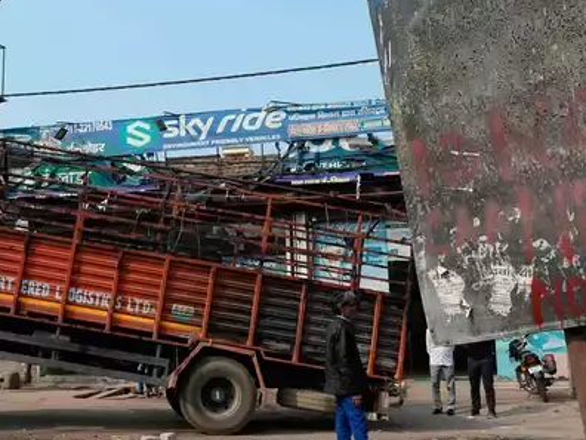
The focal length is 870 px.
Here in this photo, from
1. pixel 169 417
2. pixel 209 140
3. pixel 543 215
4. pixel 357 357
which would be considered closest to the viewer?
pixel 543 215

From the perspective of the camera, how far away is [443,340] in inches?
98.7

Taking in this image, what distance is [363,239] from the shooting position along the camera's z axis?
10.6 metres

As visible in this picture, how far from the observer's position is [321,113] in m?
17.5

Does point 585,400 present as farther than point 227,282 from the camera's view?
No

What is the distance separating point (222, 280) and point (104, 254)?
4.84 feet

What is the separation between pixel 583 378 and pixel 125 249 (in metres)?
8.39

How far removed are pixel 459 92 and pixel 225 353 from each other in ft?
27.1

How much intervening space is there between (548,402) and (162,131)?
30.0ft

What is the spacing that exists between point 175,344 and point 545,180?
8353 mm

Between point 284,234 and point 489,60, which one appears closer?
point 489,60

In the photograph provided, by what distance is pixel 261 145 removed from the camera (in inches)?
702

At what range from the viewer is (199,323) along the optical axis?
10472mm

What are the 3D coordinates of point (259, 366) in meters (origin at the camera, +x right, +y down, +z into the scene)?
(-0.42, 1.73, 10.49)

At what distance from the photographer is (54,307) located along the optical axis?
33.5ft

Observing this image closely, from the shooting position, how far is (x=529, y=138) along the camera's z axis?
2522mm

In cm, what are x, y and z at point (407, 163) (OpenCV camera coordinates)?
(34, -17, 268)

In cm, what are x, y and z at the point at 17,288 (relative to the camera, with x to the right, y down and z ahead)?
(-331, 82, 1014)

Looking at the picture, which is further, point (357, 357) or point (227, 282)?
point (227, 282)

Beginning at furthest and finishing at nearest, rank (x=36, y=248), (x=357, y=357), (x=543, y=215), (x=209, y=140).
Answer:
(x=209, y=140)
(x=36, y=248)
(x=357, y=357)
(x=543, y=215)

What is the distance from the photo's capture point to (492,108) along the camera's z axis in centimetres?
256

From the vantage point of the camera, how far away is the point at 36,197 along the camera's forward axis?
11123mm

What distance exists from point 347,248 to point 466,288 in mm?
8352
